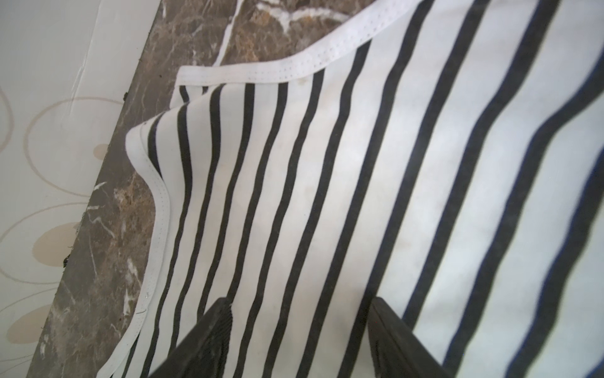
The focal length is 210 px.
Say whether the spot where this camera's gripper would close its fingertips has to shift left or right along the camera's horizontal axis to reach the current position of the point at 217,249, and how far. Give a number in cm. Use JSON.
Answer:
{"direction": "left", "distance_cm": 5.3}

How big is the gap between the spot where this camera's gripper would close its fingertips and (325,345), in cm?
2.9

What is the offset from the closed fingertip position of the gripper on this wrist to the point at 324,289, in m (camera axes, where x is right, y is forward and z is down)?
(0.013, 0.012, -0.003)

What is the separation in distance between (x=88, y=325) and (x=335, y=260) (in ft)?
0.785

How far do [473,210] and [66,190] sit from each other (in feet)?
1.090

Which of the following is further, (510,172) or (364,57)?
(364,57)

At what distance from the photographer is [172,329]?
14.8 centimetres

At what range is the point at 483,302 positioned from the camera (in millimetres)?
83

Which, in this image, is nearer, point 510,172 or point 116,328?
point 510,172

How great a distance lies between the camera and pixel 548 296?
0.076 m

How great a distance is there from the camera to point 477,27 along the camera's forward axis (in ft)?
0.281

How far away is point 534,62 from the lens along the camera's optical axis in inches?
3.10

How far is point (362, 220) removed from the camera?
0.101 metres

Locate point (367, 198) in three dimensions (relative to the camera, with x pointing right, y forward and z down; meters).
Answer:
(0.032, 0.101, 0.004)

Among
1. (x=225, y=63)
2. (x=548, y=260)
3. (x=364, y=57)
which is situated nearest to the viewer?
(x=548, y=260)

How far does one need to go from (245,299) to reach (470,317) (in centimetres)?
11.0

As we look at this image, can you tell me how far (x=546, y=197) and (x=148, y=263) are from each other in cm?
22.7

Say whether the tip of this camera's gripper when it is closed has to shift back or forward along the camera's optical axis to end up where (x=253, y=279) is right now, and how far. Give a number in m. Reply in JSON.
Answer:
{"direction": "forward", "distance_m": 0.029}

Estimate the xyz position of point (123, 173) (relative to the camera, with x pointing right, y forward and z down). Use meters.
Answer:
(-0.147, 0.176, -0.012)

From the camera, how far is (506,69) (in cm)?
8.2

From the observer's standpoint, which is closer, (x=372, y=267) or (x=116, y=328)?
(x=372, y=267)

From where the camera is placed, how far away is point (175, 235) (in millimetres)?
150

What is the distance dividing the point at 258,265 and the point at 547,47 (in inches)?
6.04

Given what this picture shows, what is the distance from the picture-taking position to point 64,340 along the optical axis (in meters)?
0.206

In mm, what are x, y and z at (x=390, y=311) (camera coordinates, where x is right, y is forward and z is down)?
(35, 82, 45)

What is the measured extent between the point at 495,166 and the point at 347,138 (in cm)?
5.9

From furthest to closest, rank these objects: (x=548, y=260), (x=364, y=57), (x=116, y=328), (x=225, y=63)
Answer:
(x=116, y=328), (x=225, y=63), (x=364, y=57), (x=548, y=260)
